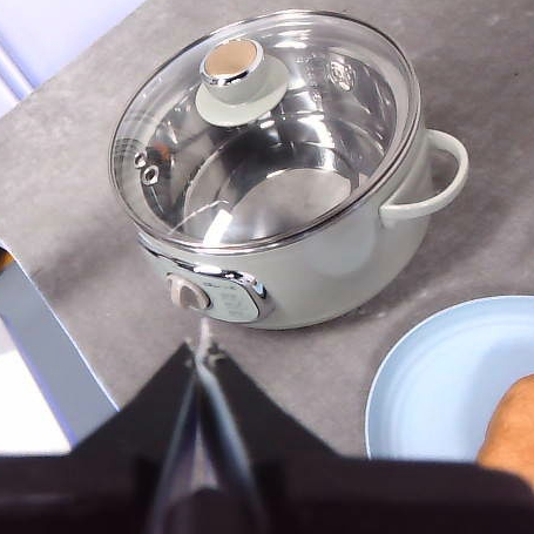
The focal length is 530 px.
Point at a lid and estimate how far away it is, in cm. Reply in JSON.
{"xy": [310, 93], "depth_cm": 45.5}
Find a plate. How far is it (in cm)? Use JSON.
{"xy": [440, 384], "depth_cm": 37.7}
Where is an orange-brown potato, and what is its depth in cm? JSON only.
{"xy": [526, 434], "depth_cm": 29.9}
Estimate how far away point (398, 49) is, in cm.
38.7
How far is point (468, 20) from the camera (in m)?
0.568
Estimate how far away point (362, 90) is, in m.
0.422
